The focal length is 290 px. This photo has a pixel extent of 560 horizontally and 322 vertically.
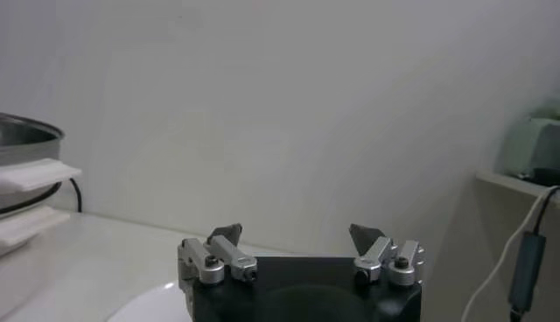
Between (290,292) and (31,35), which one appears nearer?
(290,292)

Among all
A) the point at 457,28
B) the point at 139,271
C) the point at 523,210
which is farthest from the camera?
the point at 523,210

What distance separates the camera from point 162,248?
0.584 meters

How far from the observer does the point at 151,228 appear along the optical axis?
2.137ft

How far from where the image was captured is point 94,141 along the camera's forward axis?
63.3cm

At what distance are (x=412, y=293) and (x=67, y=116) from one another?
74.1 centimetres

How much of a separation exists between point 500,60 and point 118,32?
2.620 ft

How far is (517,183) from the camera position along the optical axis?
0.573 m

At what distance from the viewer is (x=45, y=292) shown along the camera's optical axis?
1.328 feet

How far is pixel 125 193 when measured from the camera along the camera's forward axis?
653mm

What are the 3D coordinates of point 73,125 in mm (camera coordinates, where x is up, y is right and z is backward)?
(81, -462, -627)

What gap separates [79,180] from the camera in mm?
649

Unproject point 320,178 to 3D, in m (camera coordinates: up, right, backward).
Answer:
(-0.037, 0.084, -0.644)

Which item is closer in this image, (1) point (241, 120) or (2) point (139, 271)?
(2) point (139, 271)

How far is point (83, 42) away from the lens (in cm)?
59.7

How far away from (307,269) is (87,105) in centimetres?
66.6

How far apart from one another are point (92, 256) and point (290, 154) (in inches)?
16.58

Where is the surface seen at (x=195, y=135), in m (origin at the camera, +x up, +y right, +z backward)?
(0.059, -0.193, -0.629)

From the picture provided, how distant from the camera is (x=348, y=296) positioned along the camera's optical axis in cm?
13.3

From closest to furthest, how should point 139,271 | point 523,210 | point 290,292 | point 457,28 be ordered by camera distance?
point 290,292, point 139,271, point 457,28, point 523,210

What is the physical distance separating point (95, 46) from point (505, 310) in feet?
3.639

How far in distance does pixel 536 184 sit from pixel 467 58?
30.3cm

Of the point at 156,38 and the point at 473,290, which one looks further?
the point at 473,290
